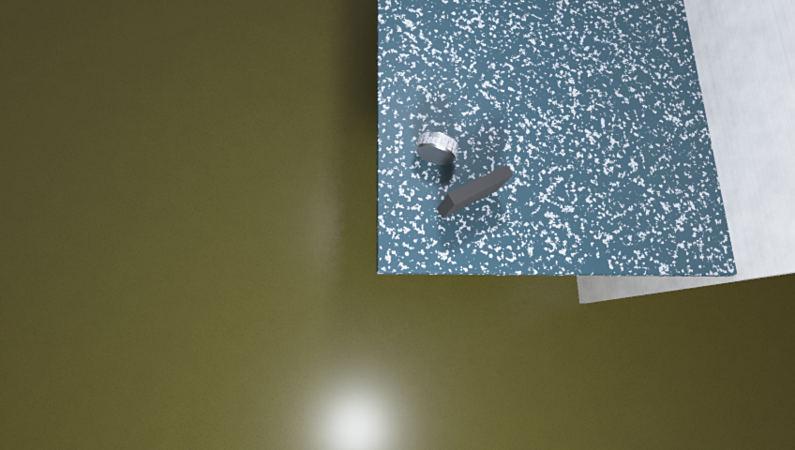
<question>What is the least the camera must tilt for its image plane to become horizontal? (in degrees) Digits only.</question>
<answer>16</answer>
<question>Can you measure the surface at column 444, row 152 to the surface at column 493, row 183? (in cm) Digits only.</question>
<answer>12</answer>
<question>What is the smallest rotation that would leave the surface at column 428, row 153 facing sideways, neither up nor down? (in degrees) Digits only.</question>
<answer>0</answer>
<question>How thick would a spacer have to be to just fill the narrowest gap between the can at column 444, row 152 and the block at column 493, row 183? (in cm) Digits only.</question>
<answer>6</answer>
